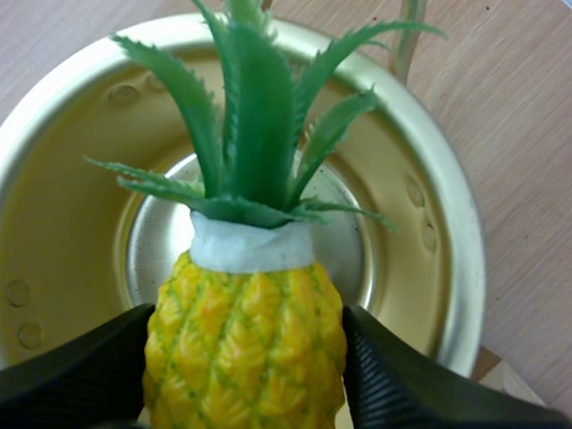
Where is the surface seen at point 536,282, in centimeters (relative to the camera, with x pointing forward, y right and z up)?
(17.0, 11.9, -3.2)

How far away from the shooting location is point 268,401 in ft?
0.27

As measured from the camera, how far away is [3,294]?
0.12m

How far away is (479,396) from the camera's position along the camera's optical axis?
6.2 cm

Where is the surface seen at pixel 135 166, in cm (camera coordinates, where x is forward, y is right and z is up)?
(16.4, -6.6, 2.1)

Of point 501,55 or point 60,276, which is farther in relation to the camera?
point 501,55

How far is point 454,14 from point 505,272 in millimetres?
130

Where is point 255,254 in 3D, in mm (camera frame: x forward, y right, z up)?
(93, -8, -10)

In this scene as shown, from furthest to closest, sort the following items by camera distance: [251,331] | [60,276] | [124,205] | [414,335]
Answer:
[124,205] → [60,276] → [414,335] → [251,331]

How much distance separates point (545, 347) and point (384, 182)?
0.380 feet

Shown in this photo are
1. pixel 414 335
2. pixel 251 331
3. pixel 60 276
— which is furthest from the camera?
pixel 60 276

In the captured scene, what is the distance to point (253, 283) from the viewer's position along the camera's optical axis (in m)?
0.09

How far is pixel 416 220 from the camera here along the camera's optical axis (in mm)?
124

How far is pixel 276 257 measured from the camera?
0.09m

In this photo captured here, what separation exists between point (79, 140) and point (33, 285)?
0.06 meters

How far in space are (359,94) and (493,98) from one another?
0.11 m

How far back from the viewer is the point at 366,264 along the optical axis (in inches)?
6.82

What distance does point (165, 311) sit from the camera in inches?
3.63

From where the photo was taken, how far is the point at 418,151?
0.348 ft

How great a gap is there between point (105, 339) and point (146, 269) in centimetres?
9.3

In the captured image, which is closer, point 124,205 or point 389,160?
point 389,160

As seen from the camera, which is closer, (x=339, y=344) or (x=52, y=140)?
(x=339, y=344)
